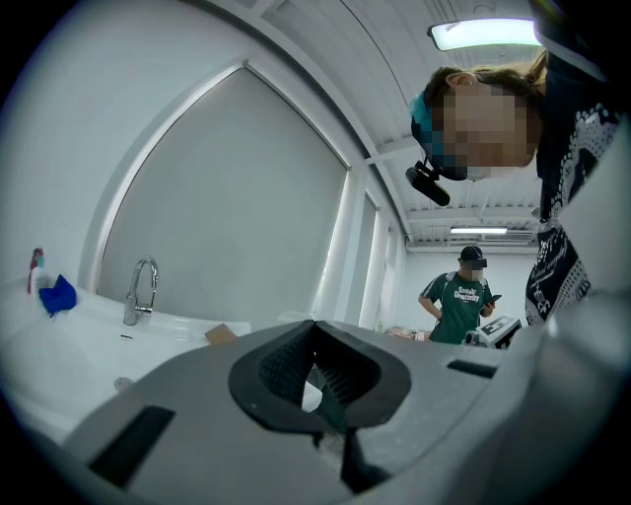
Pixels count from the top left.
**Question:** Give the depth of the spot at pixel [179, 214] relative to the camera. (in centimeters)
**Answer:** 58.5 centimeters.

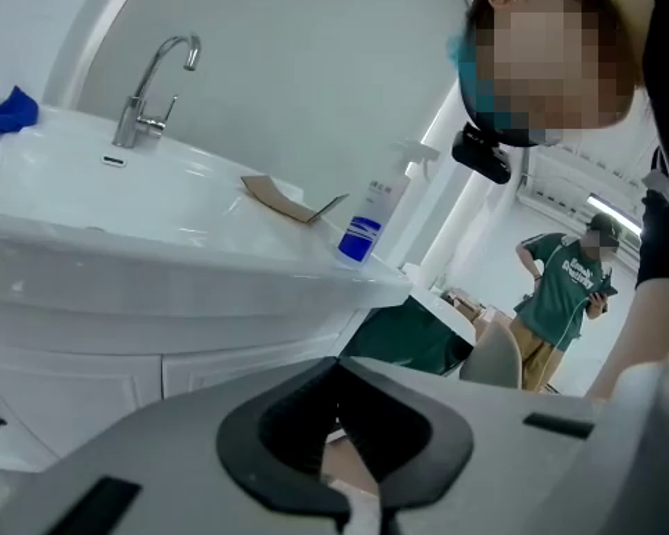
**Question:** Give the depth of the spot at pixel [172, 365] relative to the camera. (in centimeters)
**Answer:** 19.7 centimeters.

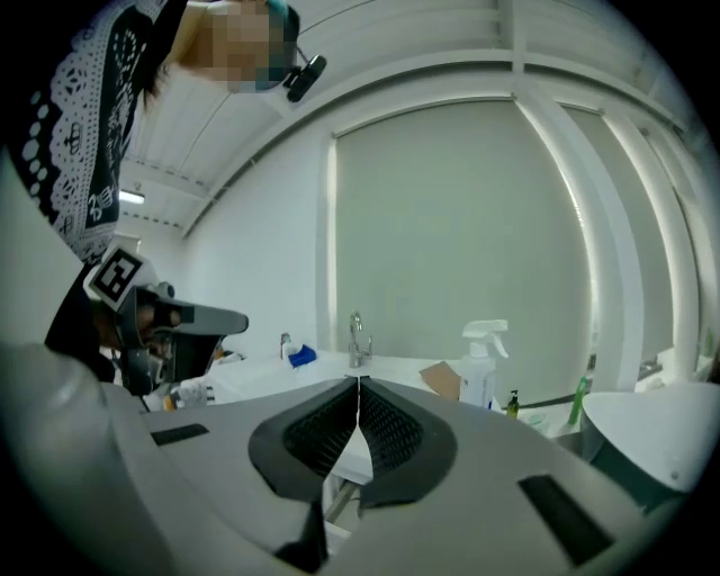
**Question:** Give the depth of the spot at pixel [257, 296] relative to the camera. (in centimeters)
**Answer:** 115.8 centimeters.

